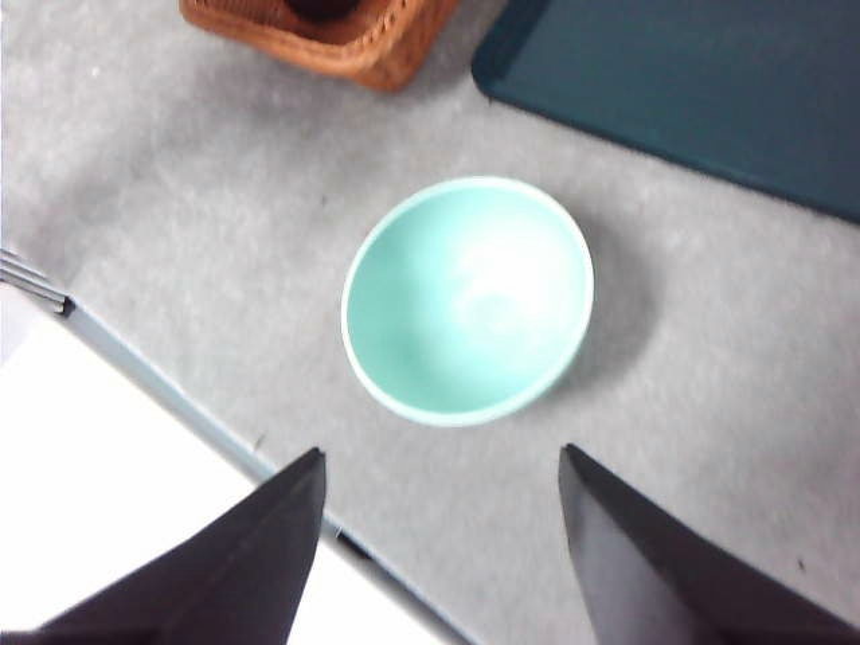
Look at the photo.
Q1. What about the teal bowl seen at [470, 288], within 48 centimetres of the jaw tips? Answer yes or no.
A1. yes

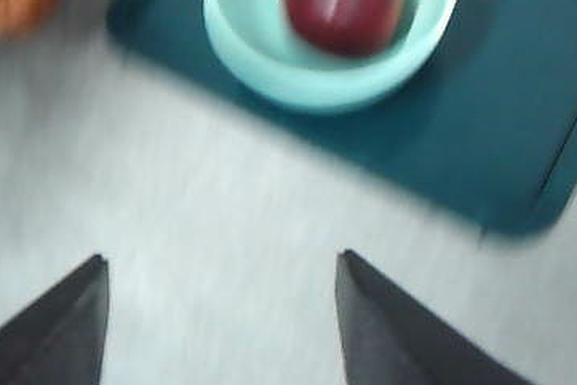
Q2. What about the plum seen at [342, 2], within 30 centimetres of the jaw tips? Answer yes or no.
A2. yes

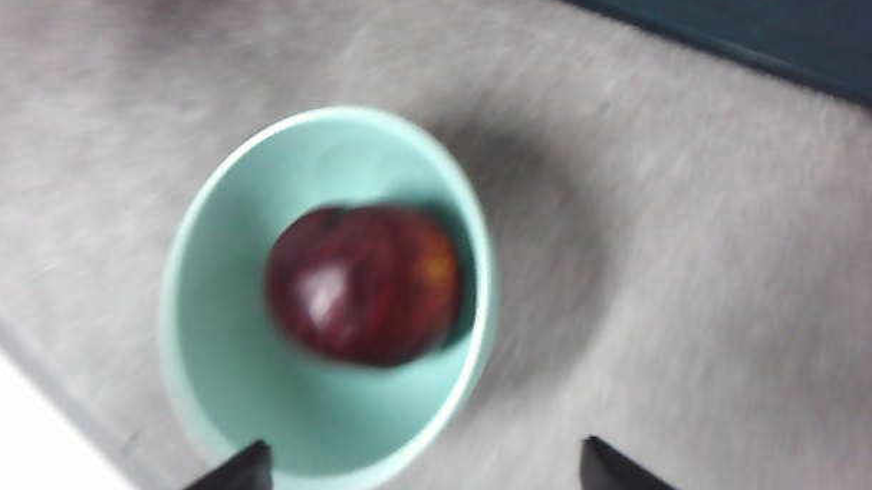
Q3. What about the plum, within 20 centimetres of the jaw tips? Answer yes or no.
A3. yes

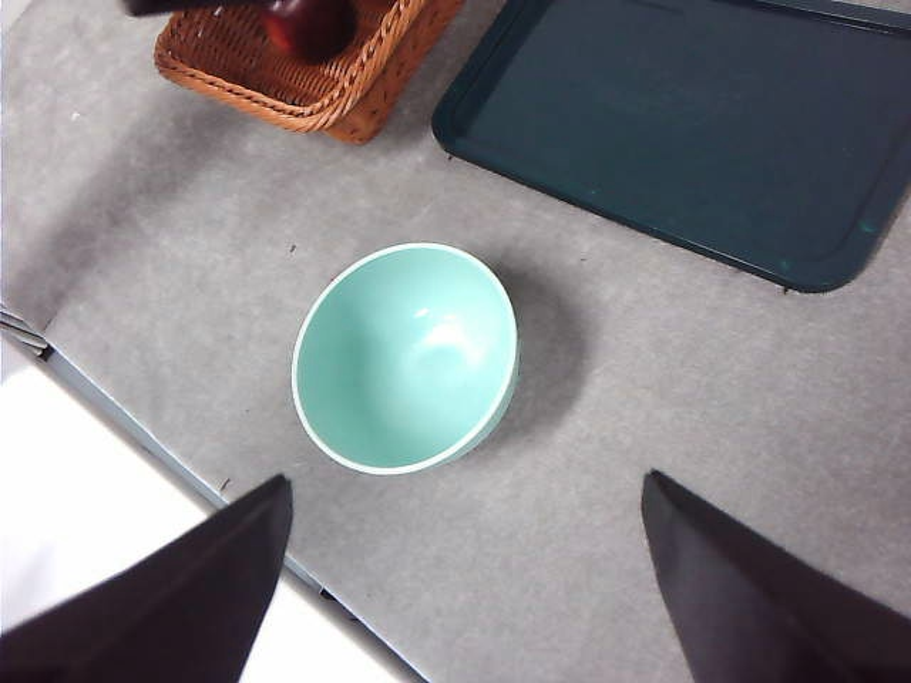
Q4. What about the teal bowl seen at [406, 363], within 11 centimetres of the jaw tips? Answer yes or no.
A4. no

